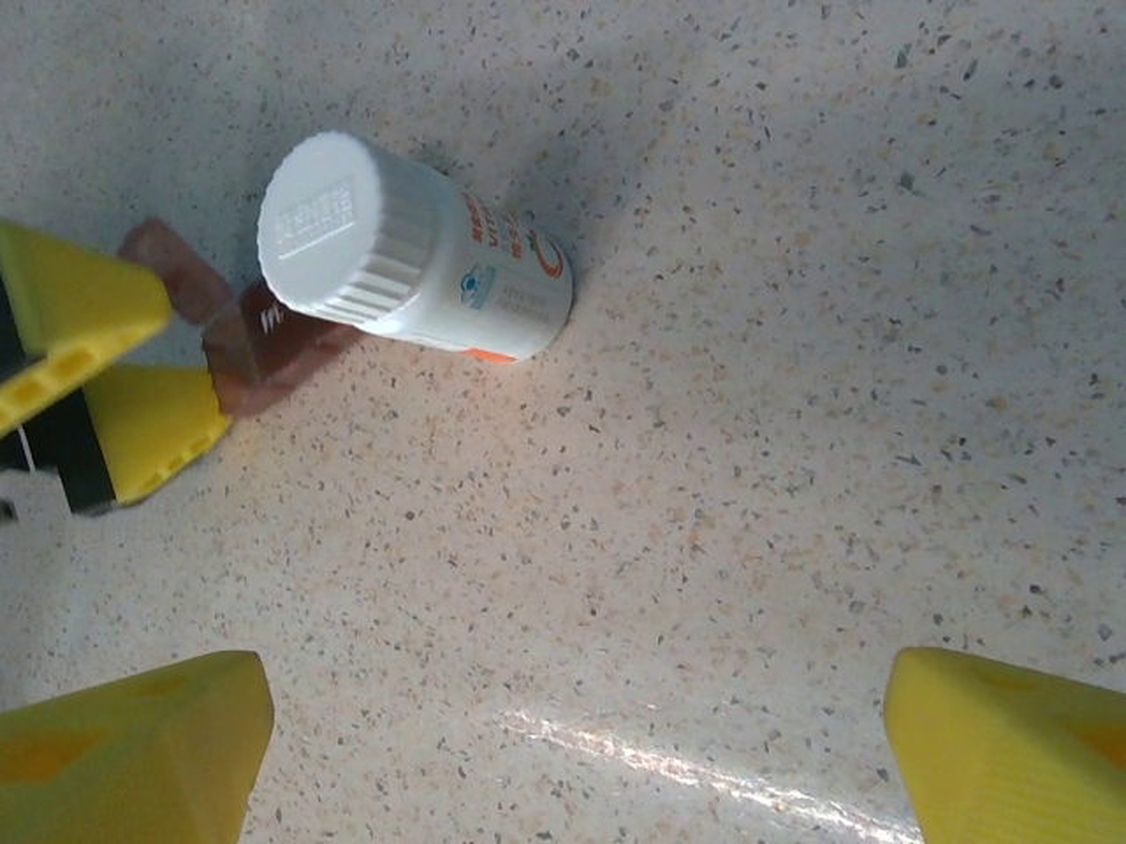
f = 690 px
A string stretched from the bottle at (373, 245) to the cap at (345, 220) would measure 0.4 inches.
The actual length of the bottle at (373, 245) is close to 3.5 inches.
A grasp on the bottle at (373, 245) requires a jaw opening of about 1.6 inches.
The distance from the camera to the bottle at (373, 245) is 5.7 inches.
